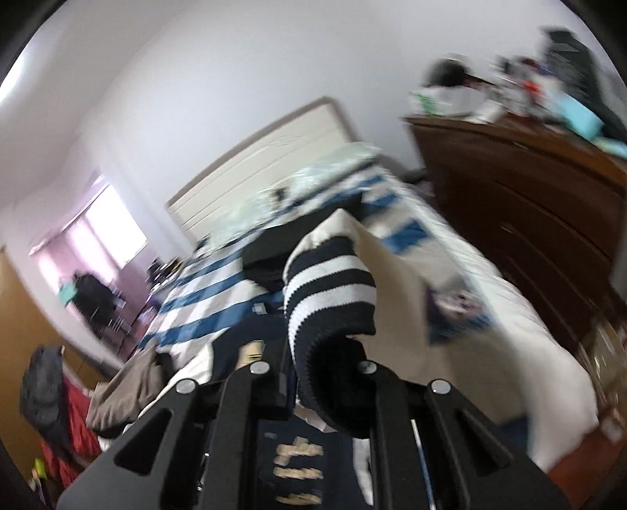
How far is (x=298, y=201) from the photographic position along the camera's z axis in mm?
1572

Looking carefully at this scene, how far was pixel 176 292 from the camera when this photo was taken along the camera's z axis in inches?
59.07

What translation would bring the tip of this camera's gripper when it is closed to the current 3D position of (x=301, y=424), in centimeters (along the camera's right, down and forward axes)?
(-2.3, 24.6, 21.8)

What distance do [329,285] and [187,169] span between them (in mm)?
2304

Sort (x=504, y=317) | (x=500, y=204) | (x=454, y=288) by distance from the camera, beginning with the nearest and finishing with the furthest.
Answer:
(x=504, y=317) < (x=454, y=288) < (x=500, y=204)

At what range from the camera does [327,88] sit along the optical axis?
150.3cm

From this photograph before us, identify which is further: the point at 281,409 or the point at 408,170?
the point at 408,170

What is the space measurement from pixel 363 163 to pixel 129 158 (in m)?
2.312

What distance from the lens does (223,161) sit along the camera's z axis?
183.5 centimetres

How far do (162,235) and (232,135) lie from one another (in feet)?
4.326

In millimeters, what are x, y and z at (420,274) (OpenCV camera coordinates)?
(243, 28, 507)

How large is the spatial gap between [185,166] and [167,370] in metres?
1.852

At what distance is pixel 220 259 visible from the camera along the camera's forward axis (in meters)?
1.577

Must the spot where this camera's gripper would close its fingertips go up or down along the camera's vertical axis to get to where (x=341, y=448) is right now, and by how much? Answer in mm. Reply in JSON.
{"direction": "down", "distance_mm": 249}

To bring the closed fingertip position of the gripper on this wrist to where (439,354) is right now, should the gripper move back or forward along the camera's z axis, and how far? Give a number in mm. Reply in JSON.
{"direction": "forward", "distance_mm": 206}

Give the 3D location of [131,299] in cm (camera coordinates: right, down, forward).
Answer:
(-337.5, 70.9, 345.5)

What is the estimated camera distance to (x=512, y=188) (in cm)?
49.8

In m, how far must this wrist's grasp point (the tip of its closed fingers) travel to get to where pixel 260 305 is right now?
0.601

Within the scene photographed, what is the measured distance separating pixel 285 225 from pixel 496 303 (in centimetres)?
77.1

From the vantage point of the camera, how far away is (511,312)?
30.5 cm

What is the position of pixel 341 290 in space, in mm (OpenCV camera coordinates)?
(9, 10, 80)

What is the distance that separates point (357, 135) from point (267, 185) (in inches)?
33.19

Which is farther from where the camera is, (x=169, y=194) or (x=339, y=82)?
(x=169, y=194)

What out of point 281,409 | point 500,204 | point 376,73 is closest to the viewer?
point 281,409

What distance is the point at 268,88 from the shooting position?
59.58 inches

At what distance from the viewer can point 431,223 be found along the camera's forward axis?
62.7 centimetres
